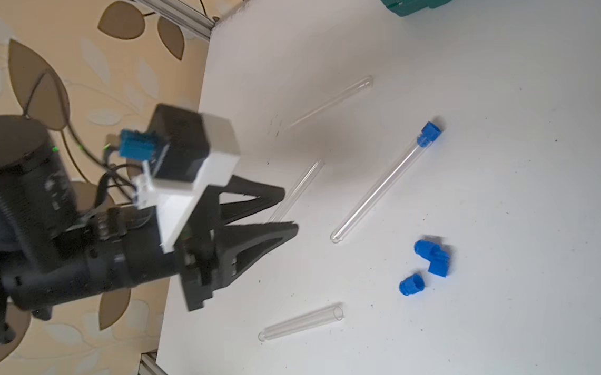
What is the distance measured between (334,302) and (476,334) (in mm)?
157

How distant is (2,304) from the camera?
0.25m

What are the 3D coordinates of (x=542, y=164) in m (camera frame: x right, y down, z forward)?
(0.188, -0.015, 0.280)

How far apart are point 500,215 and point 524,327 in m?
0.08

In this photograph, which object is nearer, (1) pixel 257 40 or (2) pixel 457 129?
(2) pixel 457 129

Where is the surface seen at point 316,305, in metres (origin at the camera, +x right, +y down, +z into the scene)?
(0.020, 0.134, 0.415)

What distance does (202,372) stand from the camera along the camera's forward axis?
570mm

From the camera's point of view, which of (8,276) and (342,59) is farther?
(342,59)

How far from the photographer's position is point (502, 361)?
0.860 feet

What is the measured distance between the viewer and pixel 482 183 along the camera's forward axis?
309 mm

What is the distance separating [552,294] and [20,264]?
0.38 meters

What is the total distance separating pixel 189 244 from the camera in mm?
266

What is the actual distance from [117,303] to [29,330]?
15.1 cm

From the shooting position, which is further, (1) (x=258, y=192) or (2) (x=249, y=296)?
(2) (x=249, y=296)

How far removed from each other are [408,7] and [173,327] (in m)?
0.64

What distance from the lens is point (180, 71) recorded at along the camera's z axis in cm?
82.0

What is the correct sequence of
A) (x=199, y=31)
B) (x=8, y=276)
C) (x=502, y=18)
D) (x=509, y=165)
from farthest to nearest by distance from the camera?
(x=199, y=31) → (x=502, y=18) → (x=509, y=165) → (x=8, y=276)

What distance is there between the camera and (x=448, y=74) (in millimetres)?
361

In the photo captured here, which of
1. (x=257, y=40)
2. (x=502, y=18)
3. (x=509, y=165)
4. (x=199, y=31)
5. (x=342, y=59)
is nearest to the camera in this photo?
(x=509, y=165)

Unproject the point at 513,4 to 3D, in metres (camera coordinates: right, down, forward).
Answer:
(0.186, -0.146, 0.330)

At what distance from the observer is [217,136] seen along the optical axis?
230mm

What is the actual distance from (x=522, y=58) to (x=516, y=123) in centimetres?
5.3

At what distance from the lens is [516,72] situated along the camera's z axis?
1.023ft
